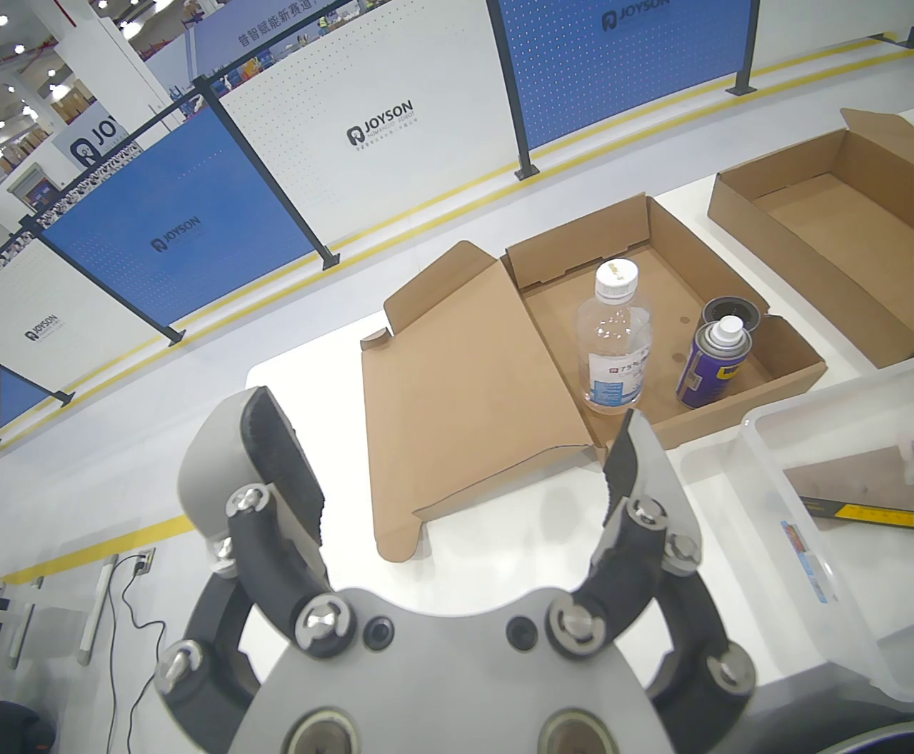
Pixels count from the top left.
Set the gripper width for the bottle: how wide is it? Tell me briefly.
Around 0.062 m across.
Can you tell me which is farther away, the open cardboard box or the bottle? Tell me briefly.
That's the open cardboard box.
In this picture, how far from the camera is the bin? Tell me briefly.
The camera is 0.226 m from the bin.
